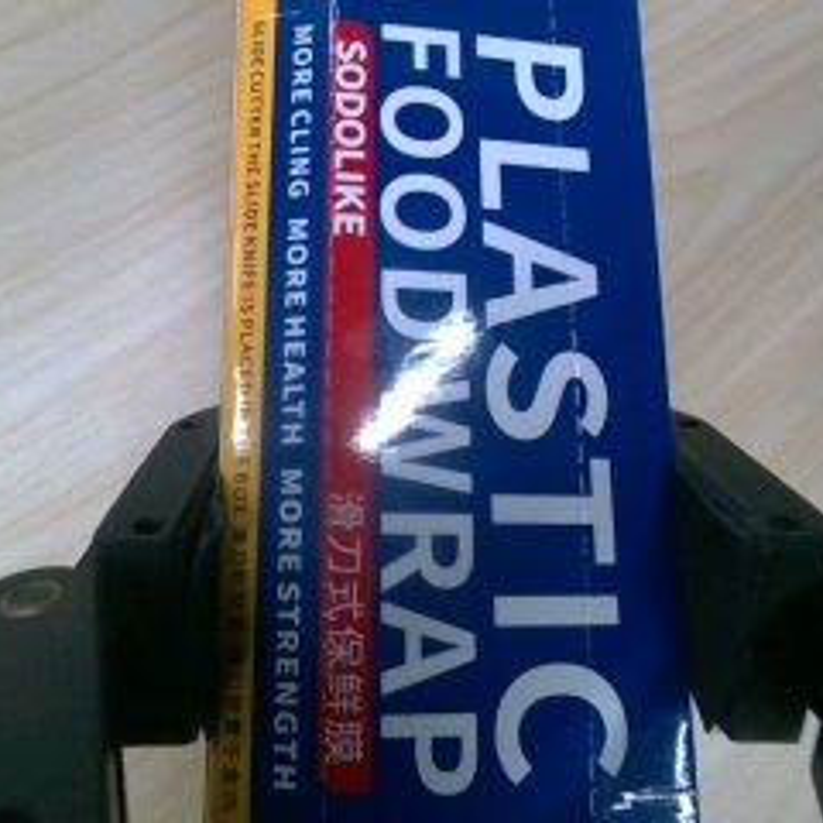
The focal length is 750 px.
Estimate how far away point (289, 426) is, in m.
0.087
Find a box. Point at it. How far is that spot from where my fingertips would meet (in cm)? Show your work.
Where the fingertips would meet: at (423, 461), depth ≈ 11.4 cm
Box: at (457, 690), depth ≈ 8.1 cm
Ahead = object depth − fingertip depth = 8.1 − 11.4 = -3.3 cm
Right of the fingertips ≈ 0.1 cm
Down from the fingertips ≈ 2.3 cm
Total distance = √(ahead² + right² + down²) = √((-3.3)² + 0.1² + 2.3²) = 4.0 cm
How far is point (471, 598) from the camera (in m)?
0.083
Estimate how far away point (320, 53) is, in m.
0.097
